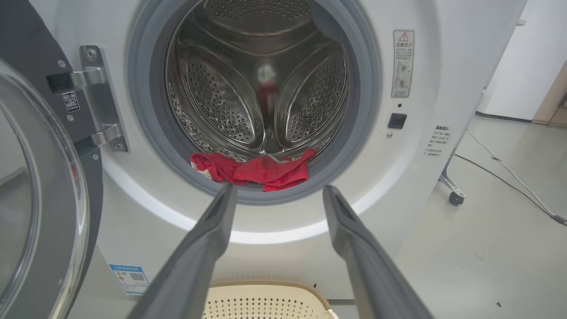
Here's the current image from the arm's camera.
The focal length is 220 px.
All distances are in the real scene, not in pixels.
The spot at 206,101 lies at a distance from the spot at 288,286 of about 20 inches.
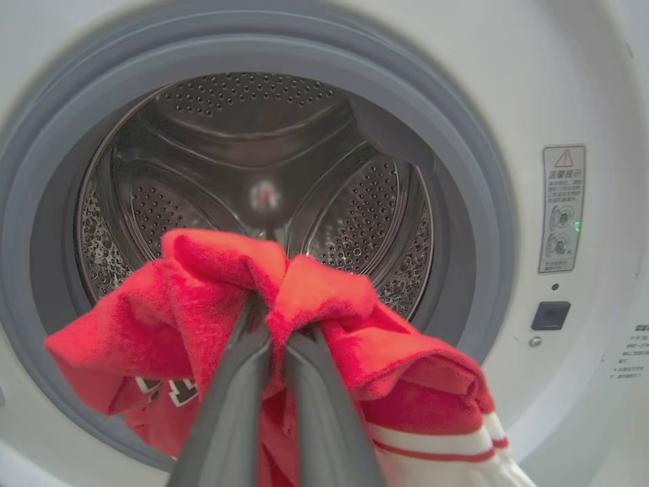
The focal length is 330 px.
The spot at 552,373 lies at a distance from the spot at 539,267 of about 3 inches.
